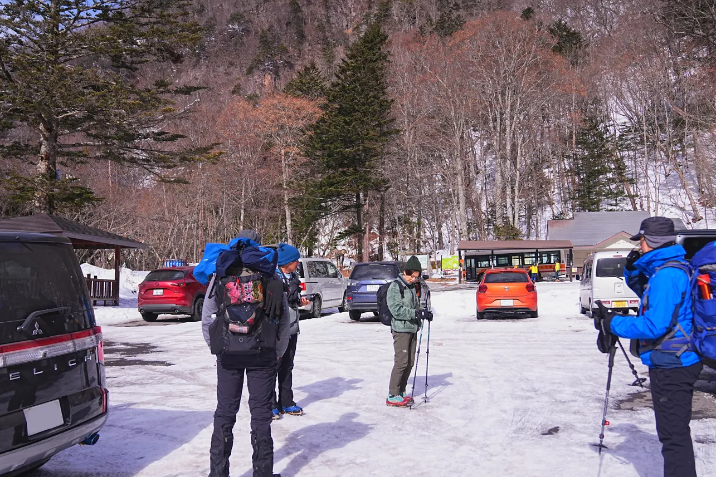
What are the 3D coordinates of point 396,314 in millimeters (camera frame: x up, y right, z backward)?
(-889, 448, -7272)

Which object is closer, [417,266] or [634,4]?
[417,266]

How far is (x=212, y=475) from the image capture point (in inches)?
182

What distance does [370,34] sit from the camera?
5426 cm

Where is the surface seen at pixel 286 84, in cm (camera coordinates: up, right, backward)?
(1563, -722, -6459)

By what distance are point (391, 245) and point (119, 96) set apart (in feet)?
136

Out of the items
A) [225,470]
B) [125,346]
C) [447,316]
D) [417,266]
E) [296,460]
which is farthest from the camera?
[447,316]

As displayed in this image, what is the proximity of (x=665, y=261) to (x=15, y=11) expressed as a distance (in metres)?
28.0

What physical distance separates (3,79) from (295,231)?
31001 millimetres

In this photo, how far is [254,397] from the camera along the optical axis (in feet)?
14.8

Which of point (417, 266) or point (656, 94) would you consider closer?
point (417, 266)

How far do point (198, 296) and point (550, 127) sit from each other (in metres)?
54.4

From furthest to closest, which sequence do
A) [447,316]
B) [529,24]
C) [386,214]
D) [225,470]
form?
[386,214] → [529,24] → [447,316] → [225,470]

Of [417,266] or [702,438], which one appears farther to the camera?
[417,266]

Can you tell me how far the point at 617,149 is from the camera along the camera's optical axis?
64079 millimetres

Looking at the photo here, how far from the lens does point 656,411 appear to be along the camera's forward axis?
378 centimetres

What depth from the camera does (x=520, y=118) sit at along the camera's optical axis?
5394 centimetres

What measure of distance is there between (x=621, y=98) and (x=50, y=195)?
55.7 meters

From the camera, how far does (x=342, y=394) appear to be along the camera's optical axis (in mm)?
8109

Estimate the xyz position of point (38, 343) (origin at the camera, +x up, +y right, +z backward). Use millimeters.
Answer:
(-705, -2130, -4211)

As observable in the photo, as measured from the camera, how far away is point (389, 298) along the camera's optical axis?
731 centimetres

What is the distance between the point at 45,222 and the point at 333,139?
101 ft

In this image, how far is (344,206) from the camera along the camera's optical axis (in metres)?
53.5
